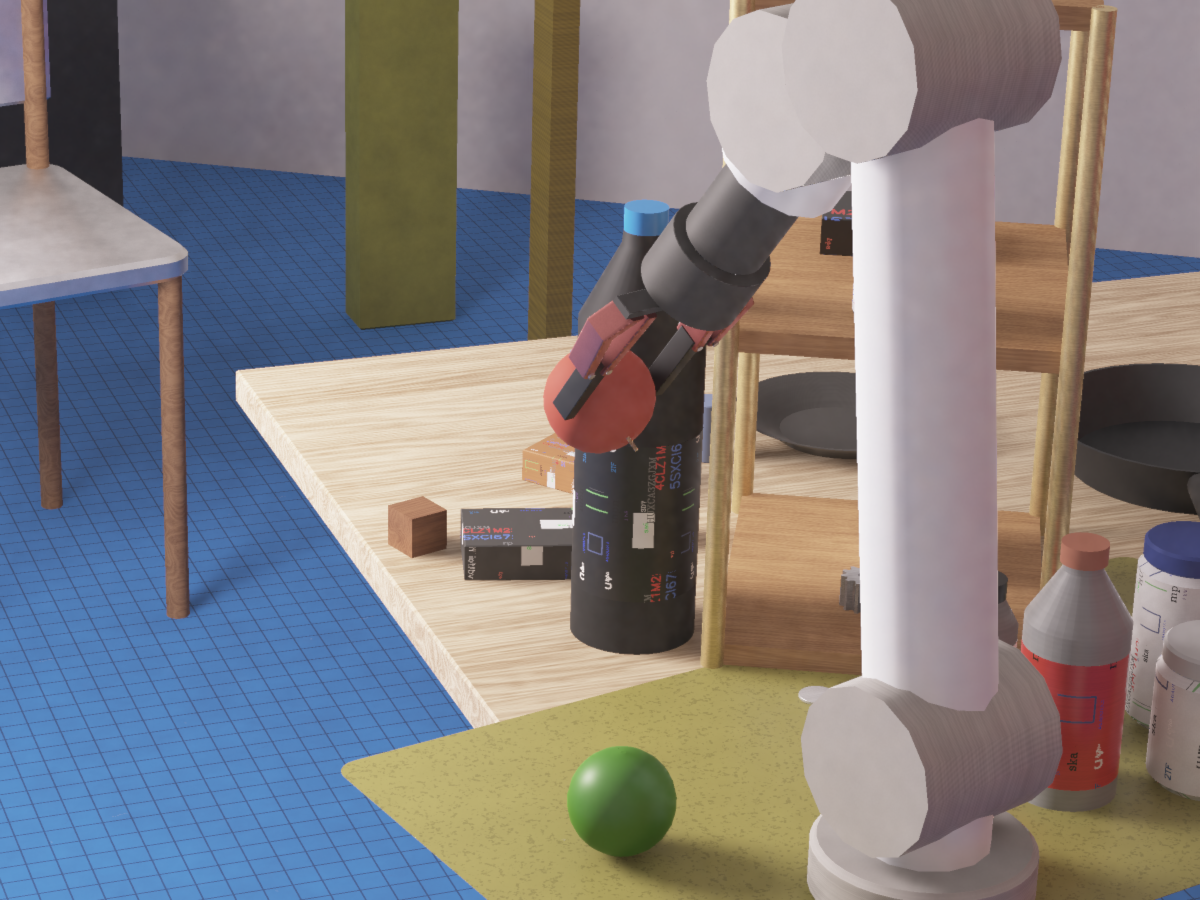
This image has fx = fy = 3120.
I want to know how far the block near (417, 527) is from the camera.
I'd say 2.29m.
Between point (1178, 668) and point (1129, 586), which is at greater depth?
Point (1129, 586) is more distant.
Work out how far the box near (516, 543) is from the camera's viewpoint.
2.26m or so.
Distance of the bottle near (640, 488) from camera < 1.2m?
no
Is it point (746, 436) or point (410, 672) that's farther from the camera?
I'd go with point (410, 672).
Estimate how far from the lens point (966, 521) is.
Looks like 1.76m.
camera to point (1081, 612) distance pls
It's roughly 1.93m from the lens.
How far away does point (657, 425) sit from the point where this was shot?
Close to 2.10m.
